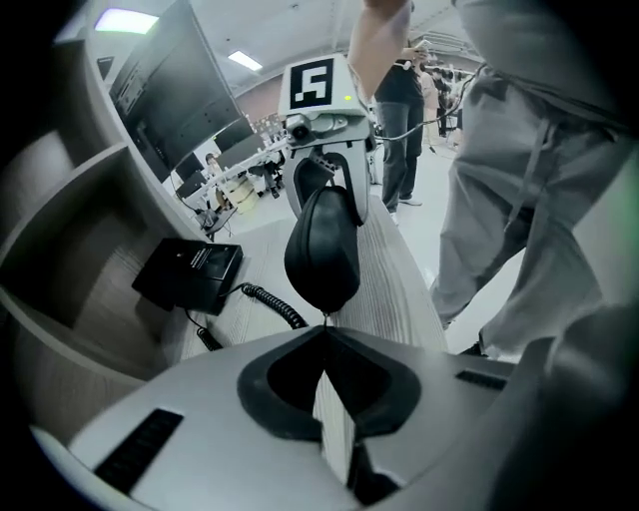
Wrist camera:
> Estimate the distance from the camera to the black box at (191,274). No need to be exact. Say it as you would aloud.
seven inches
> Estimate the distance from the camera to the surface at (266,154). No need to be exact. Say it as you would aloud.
seventy inches
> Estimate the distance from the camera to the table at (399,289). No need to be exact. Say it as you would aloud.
five inches
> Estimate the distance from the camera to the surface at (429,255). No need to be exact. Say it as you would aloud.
thirty-eight inches
